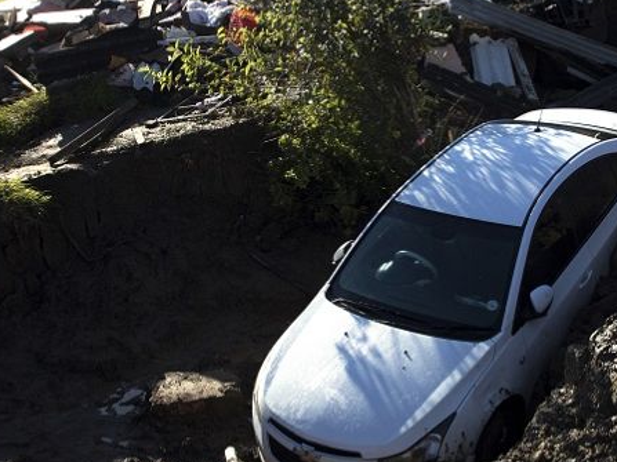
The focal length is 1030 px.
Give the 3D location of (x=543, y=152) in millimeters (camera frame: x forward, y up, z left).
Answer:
(7822, 607, -1809)

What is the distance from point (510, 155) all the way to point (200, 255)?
3.39 meters

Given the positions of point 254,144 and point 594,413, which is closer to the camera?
point 594,413

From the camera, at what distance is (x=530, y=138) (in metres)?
8.18

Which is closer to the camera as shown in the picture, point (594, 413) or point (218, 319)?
point (594, 413)

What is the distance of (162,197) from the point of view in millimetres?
10259

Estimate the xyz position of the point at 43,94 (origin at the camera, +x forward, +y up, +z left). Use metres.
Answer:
(12.45, 1.62, 3.11)

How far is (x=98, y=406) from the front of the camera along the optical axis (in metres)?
8.26

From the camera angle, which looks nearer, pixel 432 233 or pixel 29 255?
pixel 432 233

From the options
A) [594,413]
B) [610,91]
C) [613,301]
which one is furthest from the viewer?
[610,91]

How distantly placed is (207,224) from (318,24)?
87.8 inches

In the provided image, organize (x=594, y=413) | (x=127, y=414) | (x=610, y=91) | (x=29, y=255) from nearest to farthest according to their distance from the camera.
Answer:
(x=594, y=413) → (x=127, y=414) → (x=29, y=255) → (x=610, y=91)

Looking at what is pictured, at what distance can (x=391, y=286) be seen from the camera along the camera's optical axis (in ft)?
23.2

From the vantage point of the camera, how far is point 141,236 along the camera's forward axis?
9.93 meters

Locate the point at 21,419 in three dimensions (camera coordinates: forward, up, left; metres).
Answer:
(8.04, -1.42, 2.15)

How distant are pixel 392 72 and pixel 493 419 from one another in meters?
4.42

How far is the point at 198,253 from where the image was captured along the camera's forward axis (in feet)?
32.7

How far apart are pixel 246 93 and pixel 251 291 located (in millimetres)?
2120

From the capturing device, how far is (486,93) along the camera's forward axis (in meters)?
12.4

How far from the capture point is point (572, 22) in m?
14.7

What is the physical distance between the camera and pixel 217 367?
8521 mm

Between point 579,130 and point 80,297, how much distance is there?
4599 mm

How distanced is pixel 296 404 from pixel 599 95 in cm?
809
